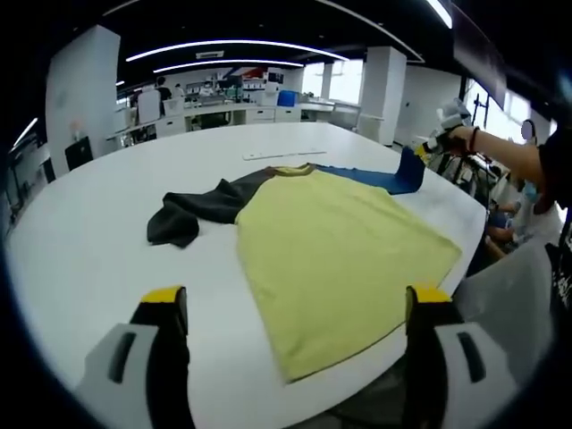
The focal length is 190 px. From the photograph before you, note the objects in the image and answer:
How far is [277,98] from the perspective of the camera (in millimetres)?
2371

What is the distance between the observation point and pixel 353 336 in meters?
0.16

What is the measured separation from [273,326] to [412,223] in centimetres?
32.7

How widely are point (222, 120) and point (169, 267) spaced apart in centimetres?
335.4

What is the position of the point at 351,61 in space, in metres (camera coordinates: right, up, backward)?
(1.848, 4.773, -4.412)

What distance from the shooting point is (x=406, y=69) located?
11.311 ft

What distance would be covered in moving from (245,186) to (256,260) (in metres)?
0.20

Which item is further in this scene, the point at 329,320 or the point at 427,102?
the point at 427,102

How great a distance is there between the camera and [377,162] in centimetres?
64.0

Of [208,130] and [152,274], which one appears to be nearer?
[152,274]

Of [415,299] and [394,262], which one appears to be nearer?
[415,299]

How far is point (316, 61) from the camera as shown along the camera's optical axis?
5330 mm

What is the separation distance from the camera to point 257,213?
0.33 metres

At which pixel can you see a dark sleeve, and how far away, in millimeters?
[192,210], 296 millimeters

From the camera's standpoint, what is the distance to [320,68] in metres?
5.37

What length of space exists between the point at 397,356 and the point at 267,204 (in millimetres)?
319

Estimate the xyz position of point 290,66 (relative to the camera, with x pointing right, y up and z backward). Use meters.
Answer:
(-0.115, 5.505, -5.678)

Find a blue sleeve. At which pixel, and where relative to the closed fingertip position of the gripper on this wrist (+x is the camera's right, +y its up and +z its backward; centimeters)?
(380, 177), offset (25.8, 14.8, -38.7)

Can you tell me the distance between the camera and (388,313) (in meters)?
0.18

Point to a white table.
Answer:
(80, 241)
